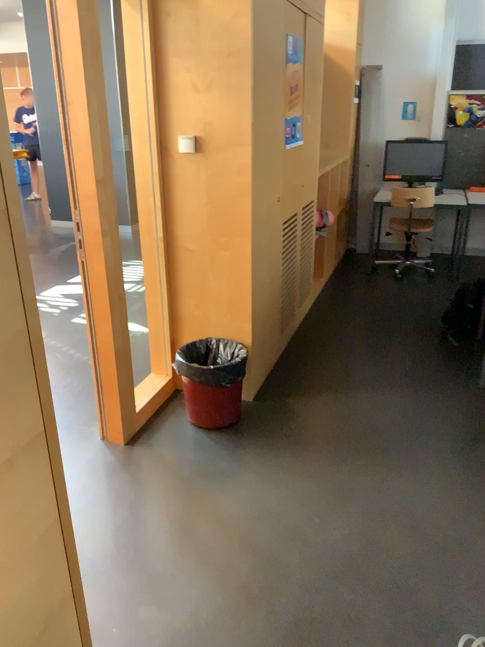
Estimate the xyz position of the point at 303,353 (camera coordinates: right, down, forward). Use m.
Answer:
(0.41, 0.25, 3.60)

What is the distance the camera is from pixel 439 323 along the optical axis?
13.1 ft

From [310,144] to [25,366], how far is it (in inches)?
114

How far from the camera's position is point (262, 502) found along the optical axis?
7.34ft

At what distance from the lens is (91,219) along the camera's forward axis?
2258mm

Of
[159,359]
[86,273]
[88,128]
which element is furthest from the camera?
[159,359]

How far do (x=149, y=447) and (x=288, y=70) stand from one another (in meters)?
2.23

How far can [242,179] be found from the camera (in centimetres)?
262

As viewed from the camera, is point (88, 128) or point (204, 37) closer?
point (88, 128)

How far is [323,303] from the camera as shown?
4504 mm

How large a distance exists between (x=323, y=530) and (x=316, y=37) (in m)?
2.86

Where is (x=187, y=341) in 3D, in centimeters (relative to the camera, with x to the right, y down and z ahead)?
(-31, 14, 302)

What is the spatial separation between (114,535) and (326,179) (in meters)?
3.69

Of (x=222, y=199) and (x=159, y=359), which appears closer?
(x=222, y=199)

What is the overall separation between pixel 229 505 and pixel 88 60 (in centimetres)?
184

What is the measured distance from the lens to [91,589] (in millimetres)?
1835

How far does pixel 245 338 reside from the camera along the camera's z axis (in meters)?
2.90

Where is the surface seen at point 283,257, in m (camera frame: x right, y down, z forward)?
(0.27, -0.38, 3.48)

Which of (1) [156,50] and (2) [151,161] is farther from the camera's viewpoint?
(2) [151,161]

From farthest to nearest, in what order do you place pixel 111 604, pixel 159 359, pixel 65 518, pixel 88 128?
1. pixel 159 359
2. pixel 88 128
3. pixel 111 604
4. pixel 65 518

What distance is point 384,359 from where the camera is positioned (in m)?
3.52

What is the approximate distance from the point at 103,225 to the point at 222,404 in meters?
1.06

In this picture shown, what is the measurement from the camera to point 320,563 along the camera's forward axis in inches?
76.3
